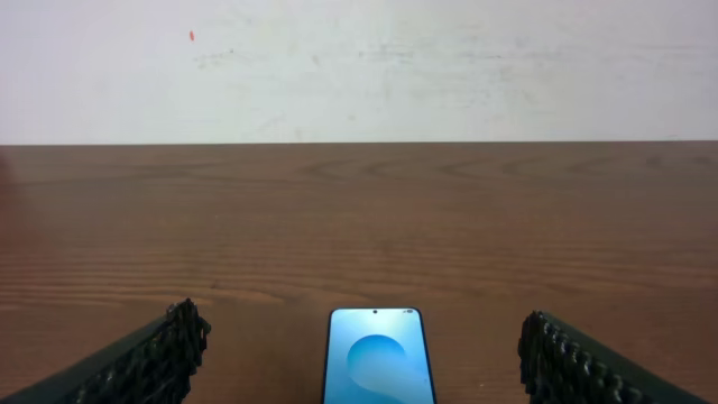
Input: Point to a pale wall.
Output: (359, 67)
Input: Locate the phone and estimate the distance from the camera (centimetres).
Output: (379, 358), 26 centimetres
Input: Verify: the point at (9, 265) has smaller depth from the camera than the point at (434, 173). Answer yes or no.
Output: Yes.
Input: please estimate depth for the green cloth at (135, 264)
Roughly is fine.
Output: Green cloth not found.
Input: Determine whether the point at (55, 90) is located at a distance greater than 130 centimetres from the camera. Answer yes or no.
Output: No.
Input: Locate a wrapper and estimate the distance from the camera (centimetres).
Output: No wrapper in view.
